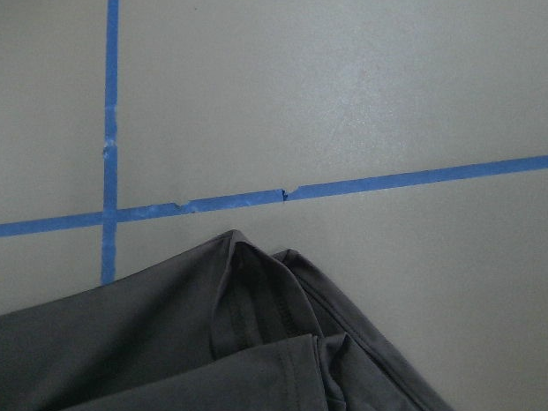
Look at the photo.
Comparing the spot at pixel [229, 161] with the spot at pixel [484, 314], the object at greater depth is the spot at pixel [229, 161].
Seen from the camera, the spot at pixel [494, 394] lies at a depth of 24.4 centimetres.
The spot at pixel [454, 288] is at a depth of 26.7 centimetres.
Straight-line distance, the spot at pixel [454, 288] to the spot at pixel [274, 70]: 21.3 centimetres.
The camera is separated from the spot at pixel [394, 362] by 25.3 centimetres.
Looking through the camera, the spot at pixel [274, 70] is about 33.2 centimetres away.
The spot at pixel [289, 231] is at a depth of 28.5 centimetres.
